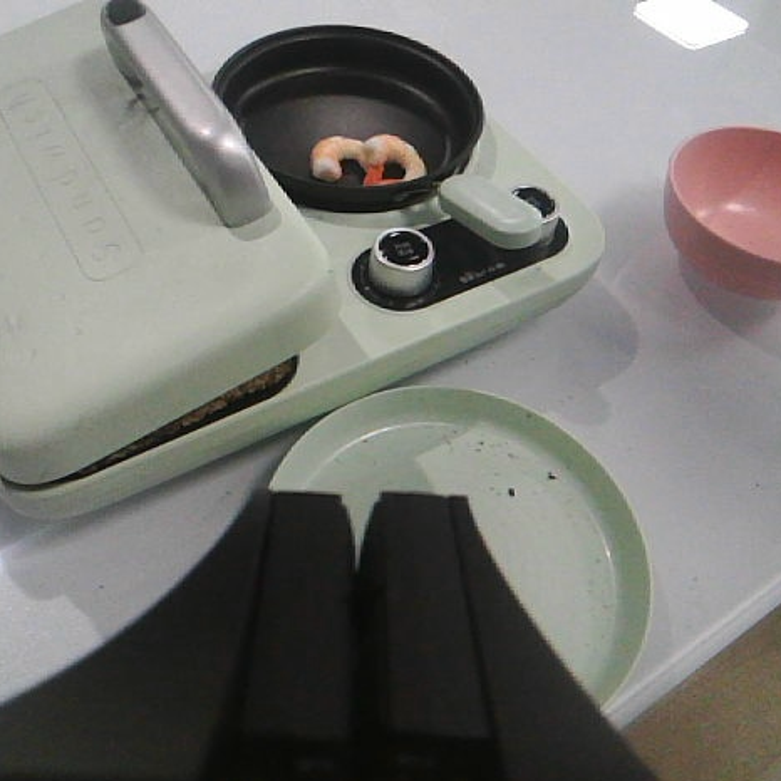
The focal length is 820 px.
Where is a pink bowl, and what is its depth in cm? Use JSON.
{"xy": [771, 217], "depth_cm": 53.7}
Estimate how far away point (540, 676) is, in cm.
7.9
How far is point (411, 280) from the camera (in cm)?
41.9
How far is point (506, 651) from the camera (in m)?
0.083
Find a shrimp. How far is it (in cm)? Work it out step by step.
Pixel: (332, 151)
Edge pixels: (310, 160), (364, 156)
Size in the image = √((364 - 310)² + (160 - 156)²) = 54 px
Physical size ≈ 3.4 cm
Depth = focal length × physical size / size in the image = 820 × 3.4 / 54 = 51.6 cm
